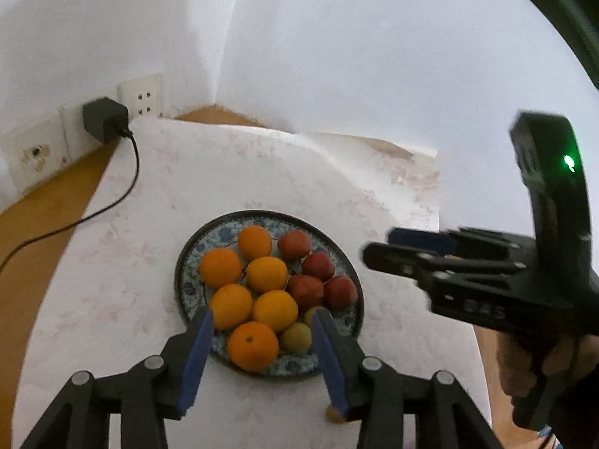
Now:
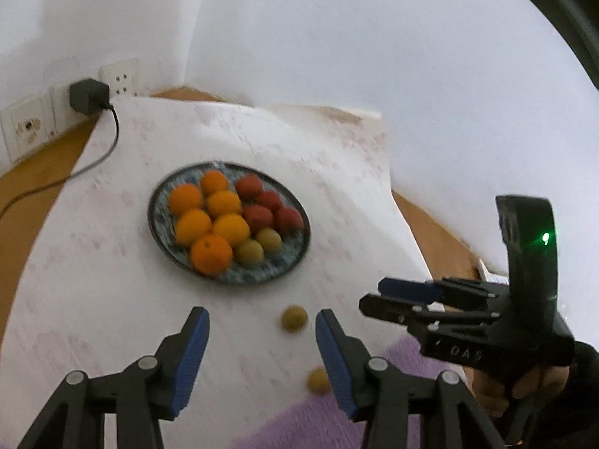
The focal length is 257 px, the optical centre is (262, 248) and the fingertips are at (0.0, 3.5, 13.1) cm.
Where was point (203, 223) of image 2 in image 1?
[243, 304]
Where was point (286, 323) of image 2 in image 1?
[331, 416]
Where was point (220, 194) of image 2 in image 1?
[263, 261]
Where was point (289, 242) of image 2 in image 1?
[340, 317]
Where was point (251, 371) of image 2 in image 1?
out of view
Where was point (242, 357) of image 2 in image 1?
out of view
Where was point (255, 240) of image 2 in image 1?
[303, 324]
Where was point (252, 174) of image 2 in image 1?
[298, 228]
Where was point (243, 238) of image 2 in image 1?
[290, 321]
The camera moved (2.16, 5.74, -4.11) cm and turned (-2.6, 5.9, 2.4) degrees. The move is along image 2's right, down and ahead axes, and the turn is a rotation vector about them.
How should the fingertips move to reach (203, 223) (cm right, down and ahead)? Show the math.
In image 1: (243, 304)
Lens distortion: small
With the camera's turn undone = (243, 304) rotated by (2.6, -5.9, -2.4) degrees = (219, 294)
Shift in y = 294 − 223 = 71 px
Pixels from centre = 294 − 248 = 46 px
Depth = (focal length × move down − pixels from centre × move ahead) ÷ shift = (257 × 5.74 − 46 × (-4.11)) ÷ 71 = (1475.18 − (-189.06)) ÷ 71 = 1664.24 ÷ 71 = 23.4 cm
Right of the camera = (x − centre x) × depth ÷ focal length = (203 − 262) × 23.4 ÷ 257 = -5.4 cm
Down from the camera = (y − centre y) × depth ÷ focal length = (223 − 248) × 23.4 ÷ 257 = -2.3 cm
Offset = (right, down, depth) − fingertips = (-5.4, -2.3, 23.4) − (0.0, 3.5, 13.1) = (-5.4, -5.8, 10.3) cm
Would closing now pinch that exact spot? no
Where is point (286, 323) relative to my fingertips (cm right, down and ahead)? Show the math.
In image 1: (331, 416)
Lens distortion: too large to triangulate
Depth by eye ≈ 21.8 cm
Right of the camera ≈ 2.1 cm
Down from the camera ≈ 6.6 cm
Offset = (right, down, depth) − fingertips = (2.1, 6.6, 21.8) − (0.0, 3.5, 13.1) = (2.1, 3.1, 8.7) cm
Would closing now pinch that exact spot? no
